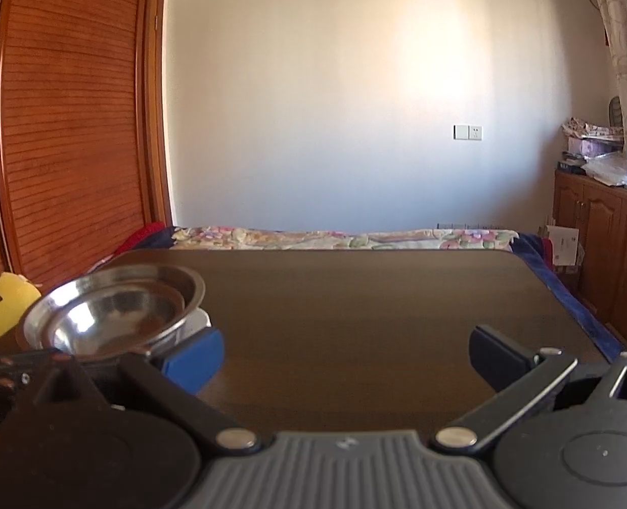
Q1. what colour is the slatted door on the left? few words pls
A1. Reddish brown

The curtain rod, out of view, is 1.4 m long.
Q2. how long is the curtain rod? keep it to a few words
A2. 1.4 m

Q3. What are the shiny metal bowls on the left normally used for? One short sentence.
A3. They're normally used for holding or mixing food.

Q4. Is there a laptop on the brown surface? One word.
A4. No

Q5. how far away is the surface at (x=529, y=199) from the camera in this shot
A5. Approximately 201cm

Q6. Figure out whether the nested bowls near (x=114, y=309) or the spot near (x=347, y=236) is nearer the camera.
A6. The nested bowls

